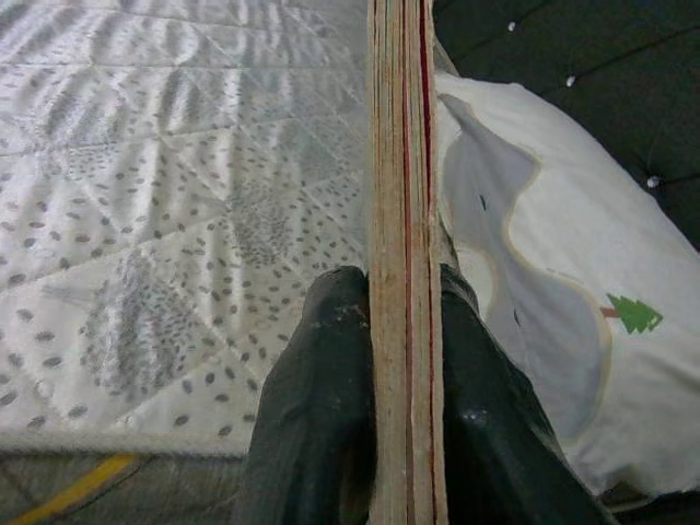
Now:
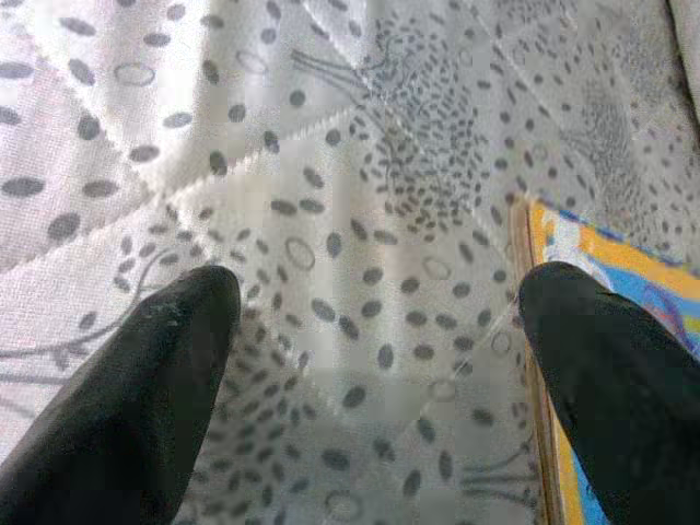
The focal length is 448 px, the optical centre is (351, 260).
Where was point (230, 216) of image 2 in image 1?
[162, 253]
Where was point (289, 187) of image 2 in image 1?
[188, 244]
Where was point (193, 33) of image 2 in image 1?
[148, 188]
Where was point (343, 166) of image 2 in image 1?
[215, 237]
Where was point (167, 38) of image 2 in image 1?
[137, 190]
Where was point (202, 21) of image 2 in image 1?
[152, 184]
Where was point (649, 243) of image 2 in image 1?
hidden
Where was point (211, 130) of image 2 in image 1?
[155, 223]
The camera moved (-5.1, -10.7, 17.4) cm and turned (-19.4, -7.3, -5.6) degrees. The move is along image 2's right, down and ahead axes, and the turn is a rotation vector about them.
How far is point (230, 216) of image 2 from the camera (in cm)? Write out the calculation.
Match in image 1: (162, 253)
Lens distortion: small
Corrected for the turn = (162, 253) rotated by (19.4, 7.3, 5.6) degrees = (225, 82)
Shift in y = 82 − 216 = -134 px
Pixels from centre = 82 − 260 = -178 px
Depth = (focal length × move down − pixels from centre × move ahead) ÷ shift = (448 × (-10.7) − (-178) × 17.4) ÷ (-134) = (-4793.6 − (-3097.2)) ÷ (-134) = -1696.4 ÷ (-134) = 12.7 cm
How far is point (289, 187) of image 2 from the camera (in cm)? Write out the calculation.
Match in image 1: (188, 244)
Lens distortion: small
Corrected for the turn = (188, 244) rotated by (19.4, 7.3, 5.6) degrees = (251, 74)
Shift in y = 74 − 187 = -113 px
Pixels from centre = 74 − 260 = -186 px
Depth = (focal length × move down − pixels from centre × move ahead) ÷ shift = (448 × (-10.7) − (-186) × 17.4) ÷ (-113) = (-4793.6 − (-3236.4)) ÷ (-113) = -1557.2 ÷ (-113) = 13.8 cm
